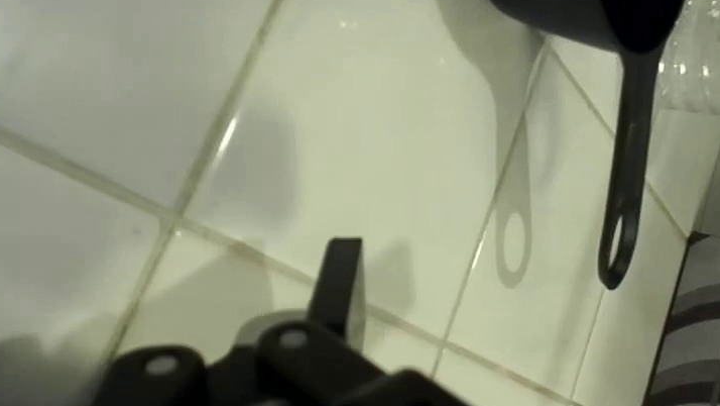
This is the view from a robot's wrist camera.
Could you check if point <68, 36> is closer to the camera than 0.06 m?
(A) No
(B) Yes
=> (A)
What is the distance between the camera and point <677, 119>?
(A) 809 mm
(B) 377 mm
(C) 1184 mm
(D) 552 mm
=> (B)
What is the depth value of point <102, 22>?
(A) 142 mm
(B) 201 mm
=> (A)
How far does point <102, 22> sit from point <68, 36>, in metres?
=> 0.007 m
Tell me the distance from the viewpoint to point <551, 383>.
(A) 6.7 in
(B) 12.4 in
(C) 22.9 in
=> (B)
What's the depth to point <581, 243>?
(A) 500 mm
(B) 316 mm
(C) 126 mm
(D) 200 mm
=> (B)
